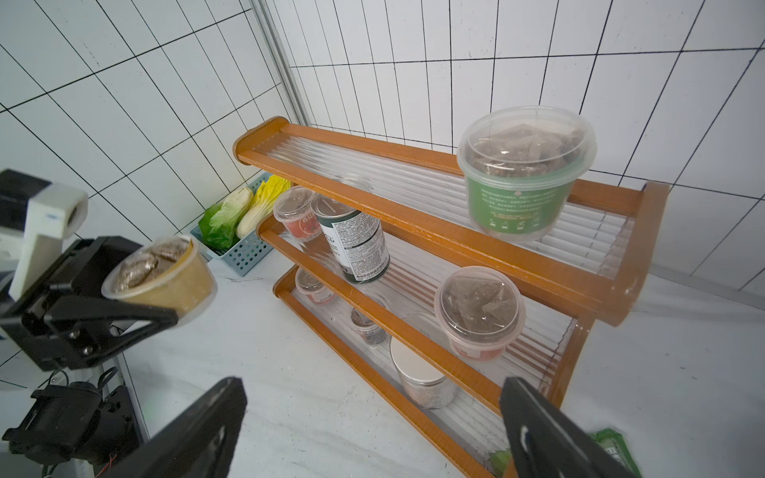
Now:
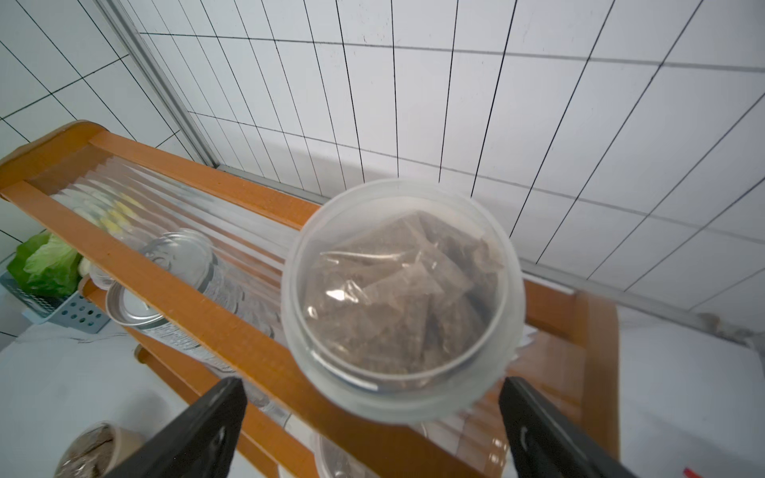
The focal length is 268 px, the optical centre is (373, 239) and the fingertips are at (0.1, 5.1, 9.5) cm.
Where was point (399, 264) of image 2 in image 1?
[524, 139]
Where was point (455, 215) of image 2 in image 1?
[556, 125]
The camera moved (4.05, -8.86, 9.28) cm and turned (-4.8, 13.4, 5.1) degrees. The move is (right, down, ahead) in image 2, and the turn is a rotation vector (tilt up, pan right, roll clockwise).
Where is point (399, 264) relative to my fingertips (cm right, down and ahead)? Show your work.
Same point in image 1: (524, 139)
Lens distortion: small, but non-square pixels can throw off triangulation
Depth ~ 8.5 cm
Right of the camera = (x - centre x) * depth / focal length = (399 - 373) * 8.5 / 268 = 0.8 cm
Down from the camera = (y - centre y) * depth / focal length = (264 - 239) * 8.5 / 268 = 0.8 cm
From the fingertips = (right, down, depth) - fingertips = (0.8, 0.8, 8.5) - (0.1, 5.1, 9.5) = (0.7, -4.3, -1.0) cm
Would closing now pinch that exact spot? no
